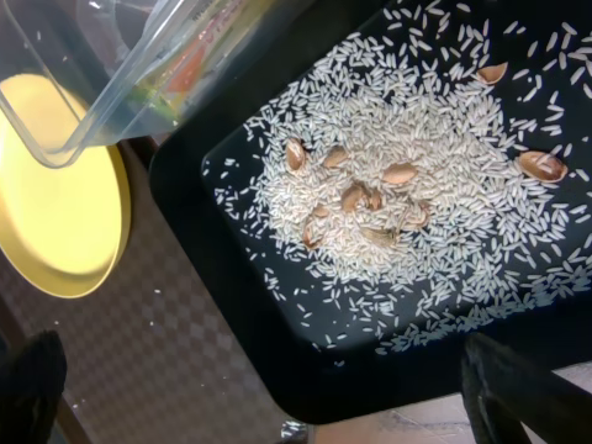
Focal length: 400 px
Question: Panning which way, left or right, would bring the black tray at (590, 327) through the centre of the view before it exits?
Answer: Right.

Question: If this photo were flipped left to right, which half would the part of the black tray at (590, 327) appear in, right or left?
Answer: Left.

